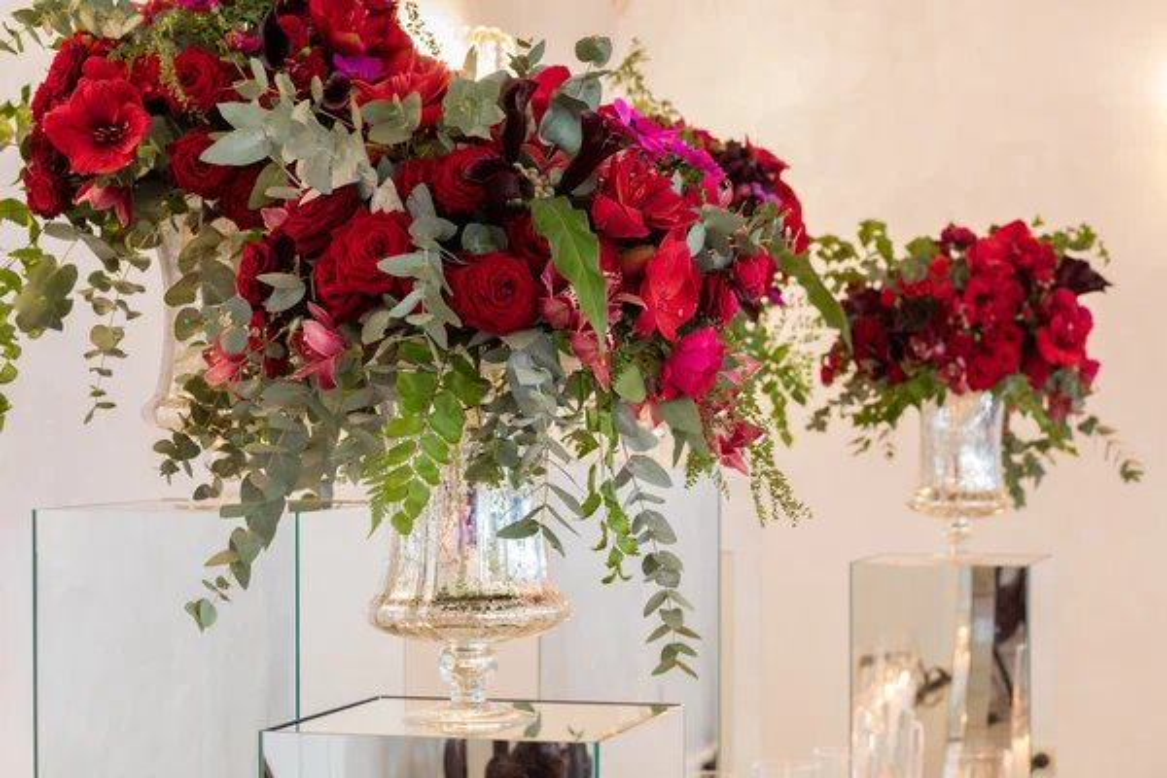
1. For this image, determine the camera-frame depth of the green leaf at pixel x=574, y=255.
approximately 180.3 cm
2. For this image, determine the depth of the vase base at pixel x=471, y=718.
approximately 203.3 cm
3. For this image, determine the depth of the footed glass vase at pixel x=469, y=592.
approximately 200.2 cm
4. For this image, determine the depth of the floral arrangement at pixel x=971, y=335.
approximately 360.4 cm
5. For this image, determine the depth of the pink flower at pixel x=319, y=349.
approximately 186.7 cm
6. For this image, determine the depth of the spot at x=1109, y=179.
approximately 481.2 cm
